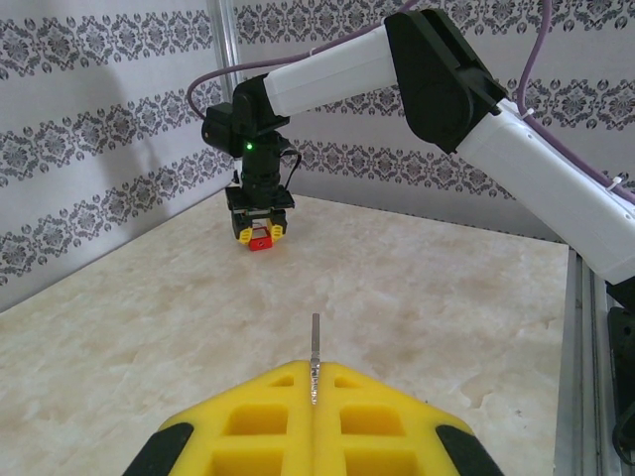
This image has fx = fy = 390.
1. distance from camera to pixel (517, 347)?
roughly 44.7 cm
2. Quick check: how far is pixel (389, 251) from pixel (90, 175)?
roughly 51.8 cm
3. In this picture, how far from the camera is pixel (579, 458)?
roughly 34.0 cm
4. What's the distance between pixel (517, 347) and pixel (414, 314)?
roughly 12.3 cm
